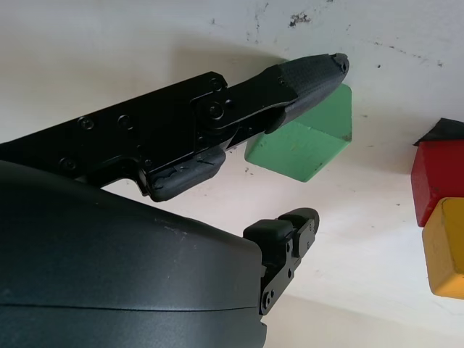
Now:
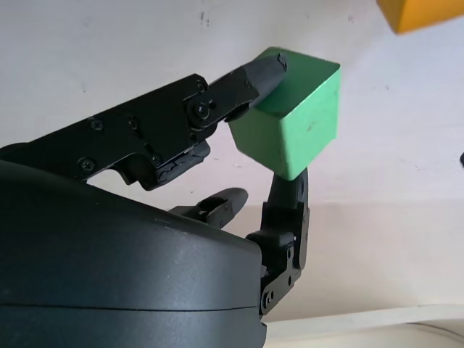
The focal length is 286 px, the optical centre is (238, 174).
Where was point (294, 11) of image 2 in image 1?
[340, 185]
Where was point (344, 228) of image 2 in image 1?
[356, 337]
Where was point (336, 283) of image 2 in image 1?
out of view
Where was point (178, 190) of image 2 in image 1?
hidden
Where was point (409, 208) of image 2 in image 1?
[437, 337]
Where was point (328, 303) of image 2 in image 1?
out of view
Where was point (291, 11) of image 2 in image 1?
[337, 184]
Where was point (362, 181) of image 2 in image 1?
[385, 304]
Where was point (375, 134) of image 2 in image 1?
[408, 278]
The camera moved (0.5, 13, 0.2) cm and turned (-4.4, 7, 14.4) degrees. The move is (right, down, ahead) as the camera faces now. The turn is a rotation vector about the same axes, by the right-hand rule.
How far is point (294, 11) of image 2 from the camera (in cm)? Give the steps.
Same point in image 1: (340, 185)
Lens distortion: small
With the camera's turn undone = (340, 185) rotated by (4.4, -7, -14.4) degrees = (300, 143)
Disparity in y = 143 - 11 = 132 px
Pixels from centre = 143 - 174 = -31 px
Depth = (focal length * move down - pixels from centre * move ahead) / disparity = (286 * 13 - (-31) * 0.2) / 132 = (3718 - (-6.2)) / 132 = 3724.2 / 132 = 28.2 cm
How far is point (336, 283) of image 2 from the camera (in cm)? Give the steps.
Same point in image 1: out of view, so can't triangulate
Estimated depth: about 70.6 cm
